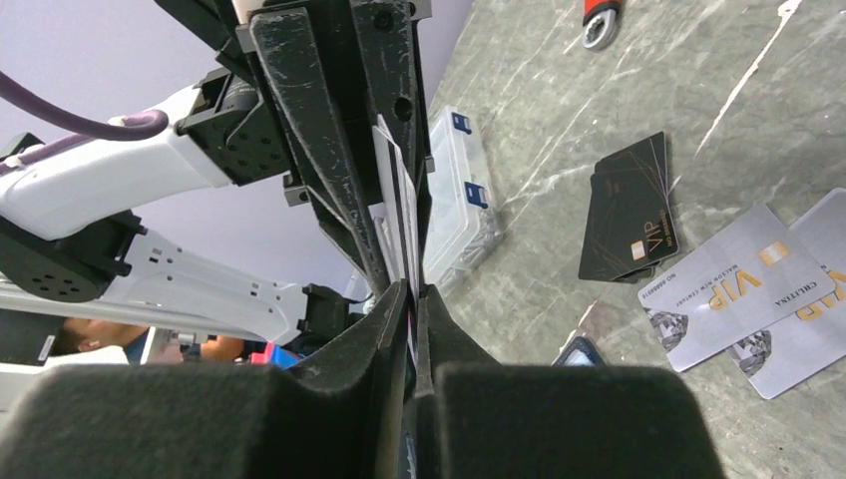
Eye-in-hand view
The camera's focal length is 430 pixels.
Input: What does the silver-white rectangular card at (750, 276) measure across? A rough figure will do.
Output: Roughly 2 inches.
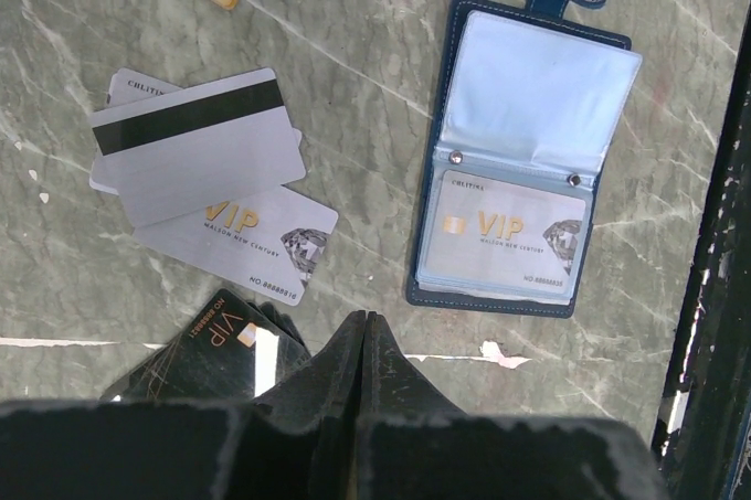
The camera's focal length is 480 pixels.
Input: What does the white card at (198, 146) measure across? A rough figure will do.
Output: Roughly 2 inches.
